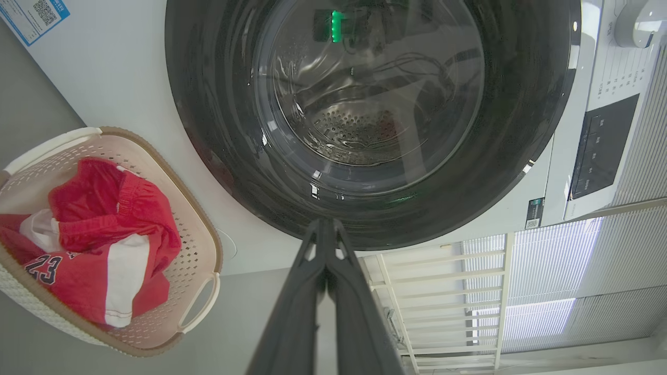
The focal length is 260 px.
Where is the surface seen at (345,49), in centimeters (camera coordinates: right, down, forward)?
(2.0, -18.4, 35.3)

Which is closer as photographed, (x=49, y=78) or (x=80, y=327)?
(x=80, y=327)

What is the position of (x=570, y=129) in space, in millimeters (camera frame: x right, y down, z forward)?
(336, -72, 343)

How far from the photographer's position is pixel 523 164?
1.091 ft

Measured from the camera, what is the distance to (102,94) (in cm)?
37.6

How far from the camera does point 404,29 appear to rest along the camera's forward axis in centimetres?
32.5

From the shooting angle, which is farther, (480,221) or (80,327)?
(480,221)

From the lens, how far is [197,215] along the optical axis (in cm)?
45.3

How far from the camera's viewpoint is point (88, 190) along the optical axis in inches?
14.12

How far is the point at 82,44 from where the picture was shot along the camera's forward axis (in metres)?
0.341

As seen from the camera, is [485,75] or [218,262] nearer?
[485,75]

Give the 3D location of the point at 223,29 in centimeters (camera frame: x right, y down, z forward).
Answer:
(-12.6, -17.8, 29.3)

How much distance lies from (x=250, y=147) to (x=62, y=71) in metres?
0.314

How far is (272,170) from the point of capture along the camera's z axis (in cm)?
39.5

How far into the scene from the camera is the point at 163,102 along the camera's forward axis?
1.221 feet

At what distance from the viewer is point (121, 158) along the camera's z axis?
38.0 centimetres

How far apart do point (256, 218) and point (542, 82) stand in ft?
1.525

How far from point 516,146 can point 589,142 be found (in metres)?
0.139

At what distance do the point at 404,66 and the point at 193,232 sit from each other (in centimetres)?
44.5

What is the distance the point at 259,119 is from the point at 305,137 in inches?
3.06

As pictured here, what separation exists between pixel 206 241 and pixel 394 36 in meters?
0.455
